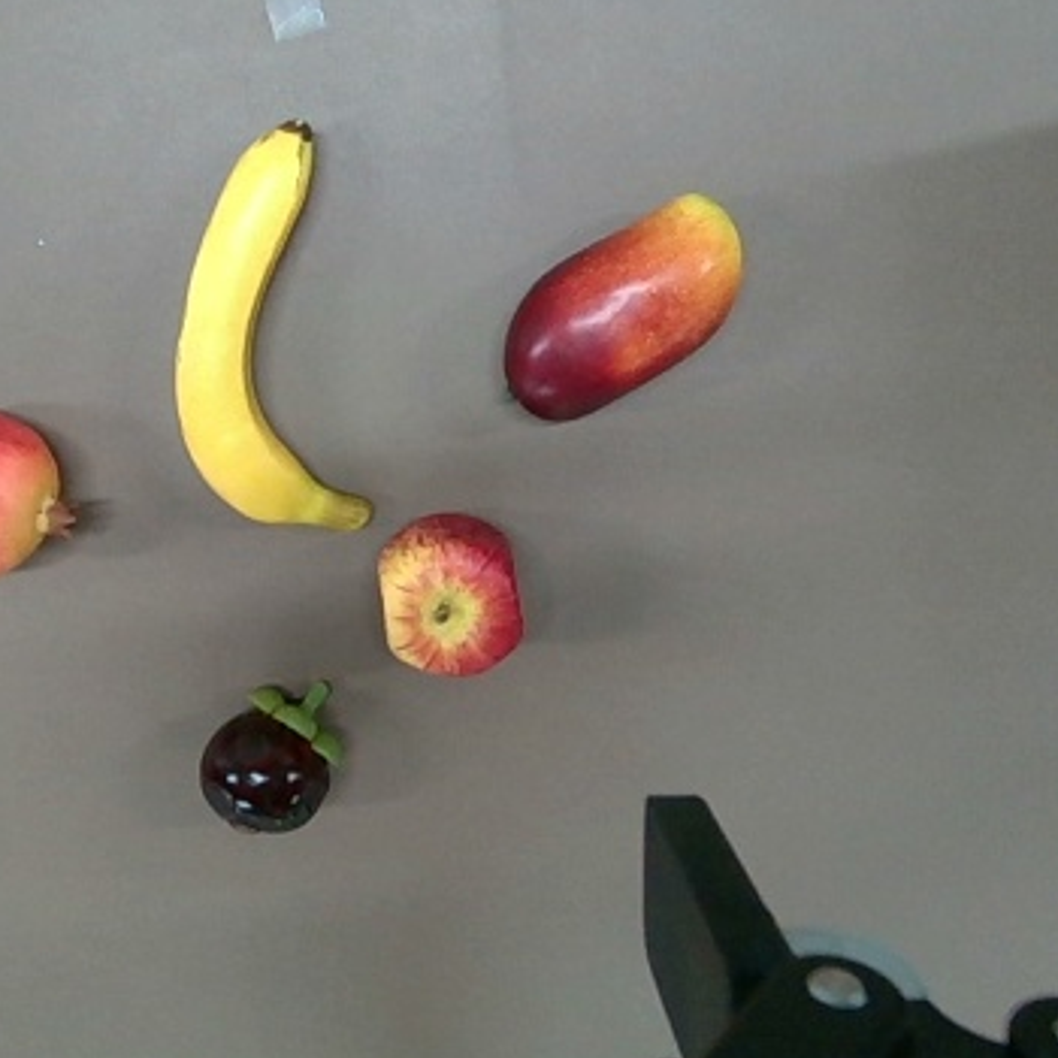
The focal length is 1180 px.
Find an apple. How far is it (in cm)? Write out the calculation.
Location: (451, 593)
Endpoints: (450, 515), (450, 675)
Span in pixels = 675 − 515 = 160 px
Actual span ≈ 7.0 cm
Depth = focal length × actual span ÷ span in pixels = 1180 × 7.0 ÷ 160 = 51.6 cm
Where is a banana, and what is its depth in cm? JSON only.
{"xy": [228, 376], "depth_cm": 52.4}
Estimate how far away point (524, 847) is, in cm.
59.2
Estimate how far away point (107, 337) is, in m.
0.557
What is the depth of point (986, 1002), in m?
0.596
